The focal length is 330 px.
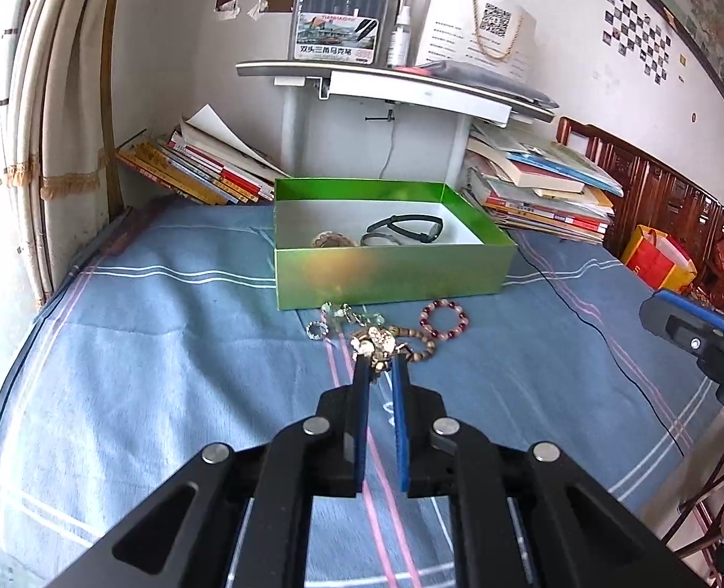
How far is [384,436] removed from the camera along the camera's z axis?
23.1cm

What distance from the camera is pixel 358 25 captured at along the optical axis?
368 mm

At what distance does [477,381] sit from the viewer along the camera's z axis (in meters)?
0.282

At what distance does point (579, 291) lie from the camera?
0.422 meters

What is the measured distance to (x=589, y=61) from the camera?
0.545 m

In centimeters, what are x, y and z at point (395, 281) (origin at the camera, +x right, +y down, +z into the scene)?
(3.5, -1.3, 33.9)

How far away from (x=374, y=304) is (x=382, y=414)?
13.6 centimetres

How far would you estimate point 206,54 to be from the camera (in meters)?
0.448

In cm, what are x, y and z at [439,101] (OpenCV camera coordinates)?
(9.4, -23.8, 34.5)

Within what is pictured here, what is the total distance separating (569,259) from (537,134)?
39.3cm

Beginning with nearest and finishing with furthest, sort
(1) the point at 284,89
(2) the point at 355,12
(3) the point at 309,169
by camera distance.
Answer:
(2) the point at 355,12 → (1) the point at 284,89 → (3) the point at 309,169

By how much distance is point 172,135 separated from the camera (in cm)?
40.5

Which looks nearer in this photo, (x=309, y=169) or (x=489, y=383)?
(x=489, y=383)

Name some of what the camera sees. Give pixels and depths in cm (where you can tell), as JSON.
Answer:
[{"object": "black watch", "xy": [410, 228], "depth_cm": 49.1}, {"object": "brown bead string", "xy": [421, 350]}, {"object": "green box", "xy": [394, 276], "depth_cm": 33.3}, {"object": "small white stand", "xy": [378, 82], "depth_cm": 32.2}, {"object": "red bead bracelet", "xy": [445, 316]}]

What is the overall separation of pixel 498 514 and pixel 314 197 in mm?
469

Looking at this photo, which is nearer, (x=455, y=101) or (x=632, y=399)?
(x=632, y=399)

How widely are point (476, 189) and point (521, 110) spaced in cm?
26.1

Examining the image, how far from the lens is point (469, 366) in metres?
0.295
